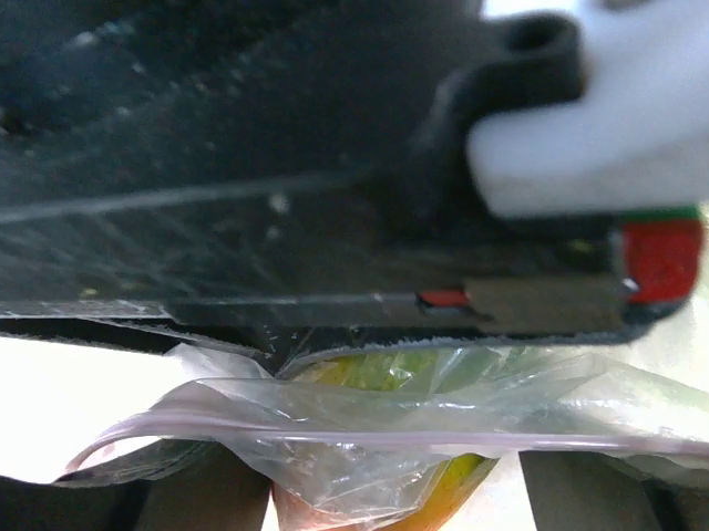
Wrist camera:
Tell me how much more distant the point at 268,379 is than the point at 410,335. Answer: 2.2 inches
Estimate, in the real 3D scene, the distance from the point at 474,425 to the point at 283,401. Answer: 1.9 inches
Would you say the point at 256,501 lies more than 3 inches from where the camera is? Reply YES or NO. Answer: YES
